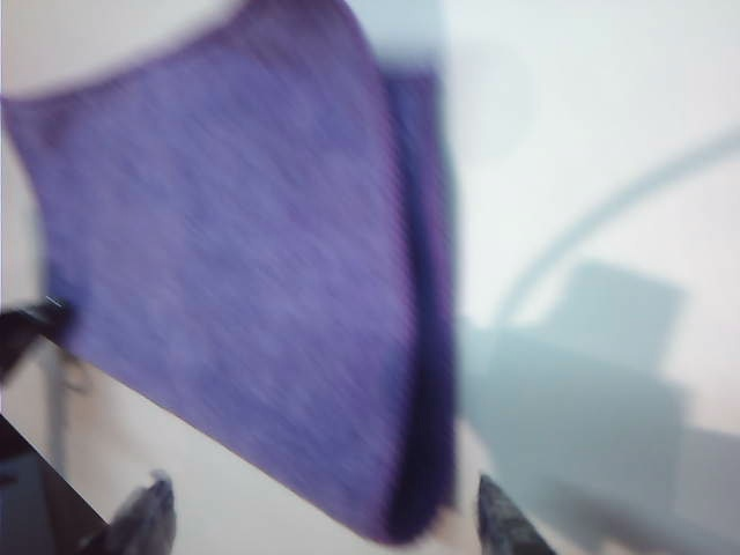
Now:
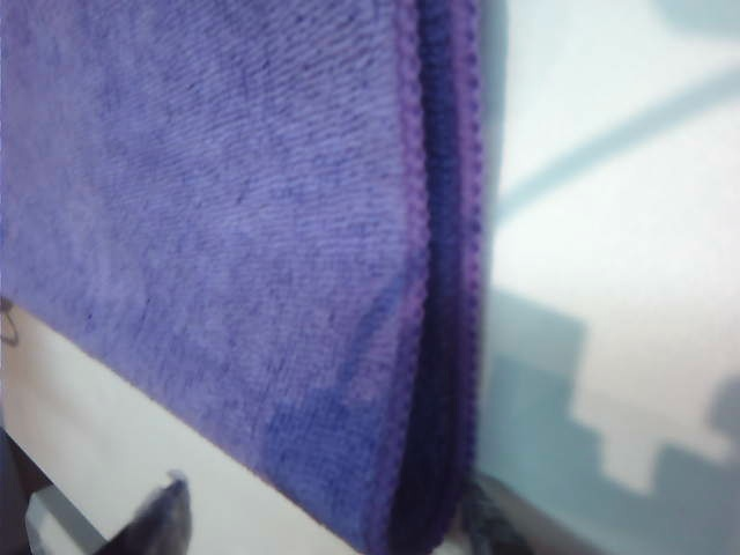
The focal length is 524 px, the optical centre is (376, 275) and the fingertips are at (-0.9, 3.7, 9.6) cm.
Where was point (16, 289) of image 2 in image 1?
[98, 354]
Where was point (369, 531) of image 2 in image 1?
[374, 521]
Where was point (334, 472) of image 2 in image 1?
[351, 480]
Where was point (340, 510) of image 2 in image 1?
[354, 507]
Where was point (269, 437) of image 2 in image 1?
[302, 458]
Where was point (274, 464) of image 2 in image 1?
[304, 477]
